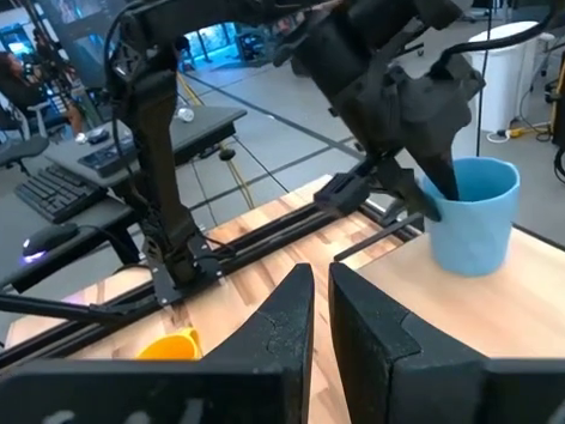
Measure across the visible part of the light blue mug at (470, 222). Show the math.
True span: about 12.2 cm
Edges: (470, 158), (470, 276)
Span in the image = 276 - 158 = 118 px
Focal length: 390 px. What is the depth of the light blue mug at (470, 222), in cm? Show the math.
Distance = focal length * true span / span in the image = 390 * 12.2 / 118 = 40.3 cm
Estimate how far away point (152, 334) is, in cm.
65.8
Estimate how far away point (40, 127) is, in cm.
379.0
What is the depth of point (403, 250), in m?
0.458
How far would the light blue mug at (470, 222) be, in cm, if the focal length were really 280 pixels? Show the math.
Distance = focal length * true span / span in the image = 280 * 12.2 / 118 = 28.9 cm
